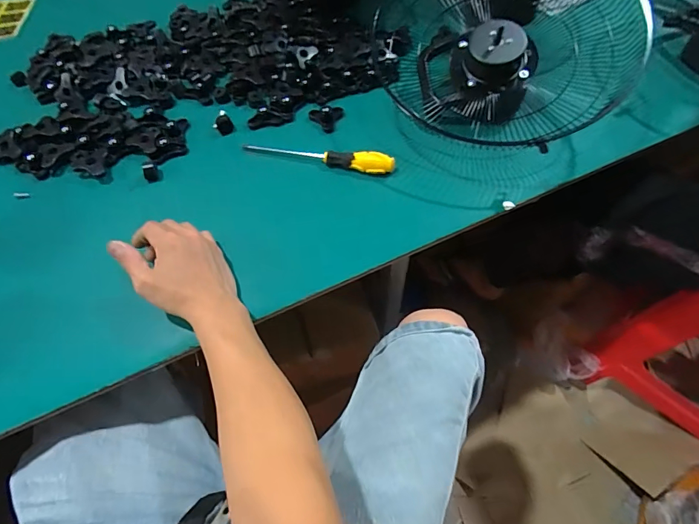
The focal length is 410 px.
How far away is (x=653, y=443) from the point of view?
92.1 centimetres

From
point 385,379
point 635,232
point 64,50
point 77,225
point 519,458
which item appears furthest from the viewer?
point 519,458

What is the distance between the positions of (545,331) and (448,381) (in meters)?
0.72

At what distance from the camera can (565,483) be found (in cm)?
96.6

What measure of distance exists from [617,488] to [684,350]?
17.47 inches

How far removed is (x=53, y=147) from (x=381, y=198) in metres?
0.51

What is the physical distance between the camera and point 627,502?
3.037ft

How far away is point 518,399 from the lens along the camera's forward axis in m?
1.04

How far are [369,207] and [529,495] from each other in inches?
32.36

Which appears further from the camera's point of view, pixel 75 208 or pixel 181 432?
pixel 75 208

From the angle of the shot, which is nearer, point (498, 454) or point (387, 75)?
point (387, 75)

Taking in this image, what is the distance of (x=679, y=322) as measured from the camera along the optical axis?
2.659ft

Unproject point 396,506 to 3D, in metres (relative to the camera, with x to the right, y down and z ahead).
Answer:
(0.044, 0.229, 0.387)

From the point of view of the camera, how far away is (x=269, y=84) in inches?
26.90

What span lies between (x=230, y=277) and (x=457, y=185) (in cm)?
32.9

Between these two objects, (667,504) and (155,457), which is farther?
(667,504)

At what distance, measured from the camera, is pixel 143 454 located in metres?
0.47

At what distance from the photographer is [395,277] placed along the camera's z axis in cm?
63.6

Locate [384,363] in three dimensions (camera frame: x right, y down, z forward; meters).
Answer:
(0.043, 0.122, 0.493)

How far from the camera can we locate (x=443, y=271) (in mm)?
1065

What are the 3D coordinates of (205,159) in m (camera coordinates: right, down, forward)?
(-0.220, -0.157, 0.616)

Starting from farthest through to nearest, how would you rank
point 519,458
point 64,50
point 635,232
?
point 519,458, point 64,50, point 635,232

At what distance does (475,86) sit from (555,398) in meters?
0.82
